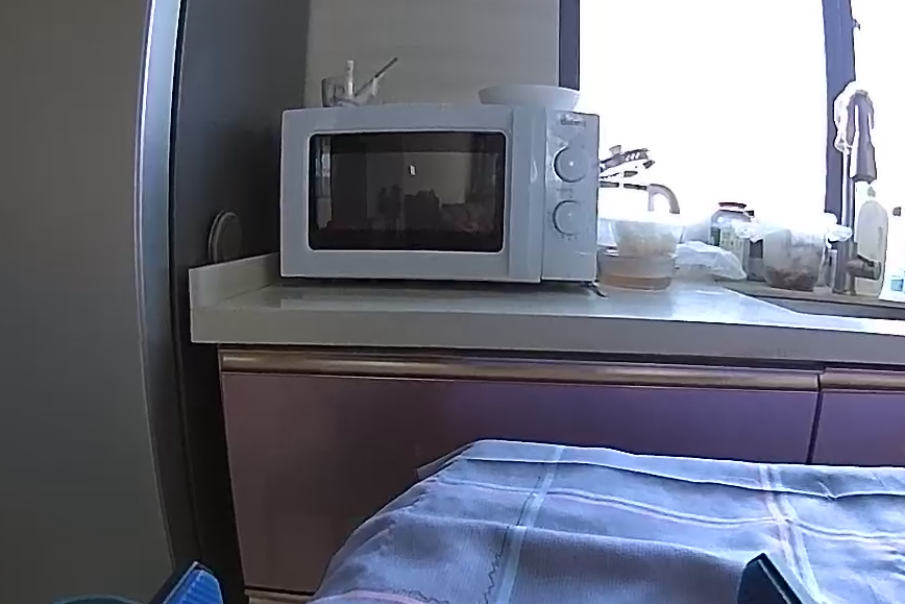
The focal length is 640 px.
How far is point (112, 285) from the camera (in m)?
0.587
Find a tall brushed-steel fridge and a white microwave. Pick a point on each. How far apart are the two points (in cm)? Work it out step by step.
Tall brushed-steel fridge: at (51, 16), depth ≈ 51.1 cm
White microwave: at (387, 190), depth ≈ 86.2 cm
Gap in the image plane ≈ 37.7 cm
Depth gap = 86.2 − 51.1 = 35.1 cm
Distance = √(gap in the image plane² + depth gap²) = √(37.7² + 35.1²) = 51.5 cm
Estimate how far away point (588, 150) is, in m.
0.848
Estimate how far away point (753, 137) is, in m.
1.283
